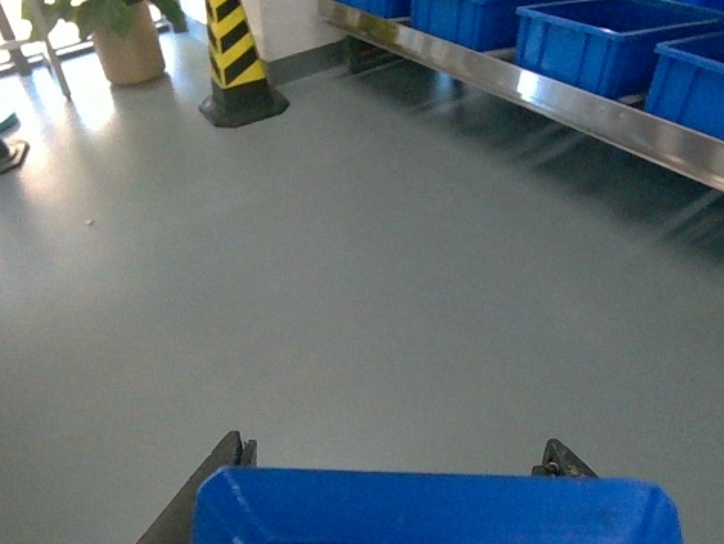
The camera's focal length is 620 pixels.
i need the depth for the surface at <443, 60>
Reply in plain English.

From where the picture was taken, the surface at <443, 60> is about 207 cm away.

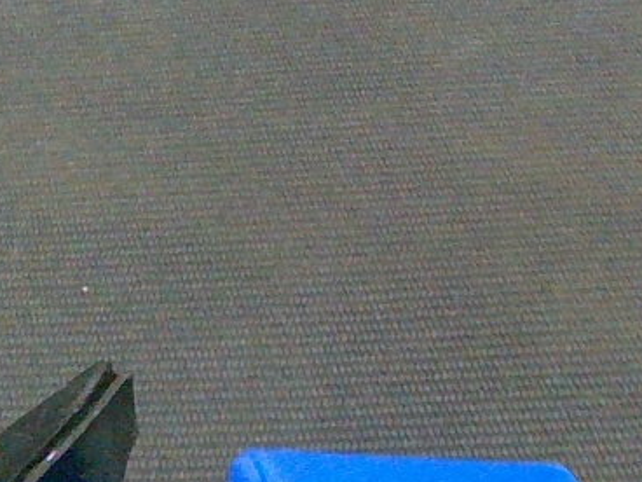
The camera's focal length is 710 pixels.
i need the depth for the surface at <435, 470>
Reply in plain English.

From where the picture was taken, the surface at <435, 470> is about 9 cm away.

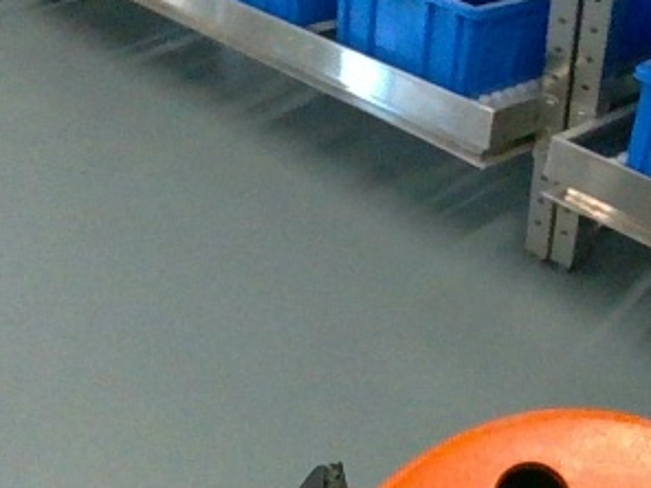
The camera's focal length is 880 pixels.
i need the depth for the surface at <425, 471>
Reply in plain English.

From where the picture was taken, the surface at <425, 471> is about 7 cm away.

